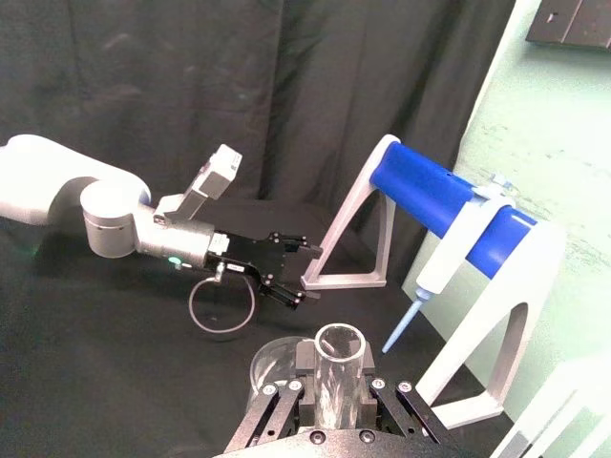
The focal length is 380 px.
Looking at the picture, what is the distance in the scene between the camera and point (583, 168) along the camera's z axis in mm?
695

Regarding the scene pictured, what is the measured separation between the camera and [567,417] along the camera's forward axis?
31.8 cm

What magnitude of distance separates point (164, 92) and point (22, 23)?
256mm

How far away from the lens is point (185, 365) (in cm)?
45.2

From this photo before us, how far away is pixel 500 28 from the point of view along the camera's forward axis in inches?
32.77

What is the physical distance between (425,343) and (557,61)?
0.623 m

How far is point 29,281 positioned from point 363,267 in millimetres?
554

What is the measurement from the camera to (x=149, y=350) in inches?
18.11

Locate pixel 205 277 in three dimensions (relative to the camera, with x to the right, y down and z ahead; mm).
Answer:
(-160, 77, 607)

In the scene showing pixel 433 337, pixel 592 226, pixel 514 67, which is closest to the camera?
pixel 433 337

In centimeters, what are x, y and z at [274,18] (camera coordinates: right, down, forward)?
(-6.0, -41.7, 73.7)

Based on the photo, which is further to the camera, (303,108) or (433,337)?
(303,108)

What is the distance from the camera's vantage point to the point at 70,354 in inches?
16.97

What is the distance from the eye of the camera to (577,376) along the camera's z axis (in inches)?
11.85

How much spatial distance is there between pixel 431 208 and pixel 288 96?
51.0 cm

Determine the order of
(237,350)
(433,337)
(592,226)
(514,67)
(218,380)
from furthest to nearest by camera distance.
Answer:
(514,67), (592,226), (433,337), (237,350), (218,380)

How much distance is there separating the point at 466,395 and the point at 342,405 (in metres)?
0.444

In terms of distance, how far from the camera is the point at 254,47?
757mm

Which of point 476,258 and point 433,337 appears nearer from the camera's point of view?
point 476,258

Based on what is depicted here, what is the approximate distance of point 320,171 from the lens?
37.47 inches

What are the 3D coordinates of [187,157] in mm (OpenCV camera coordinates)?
(-266, -163, 852)

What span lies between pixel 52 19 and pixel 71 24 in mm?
29
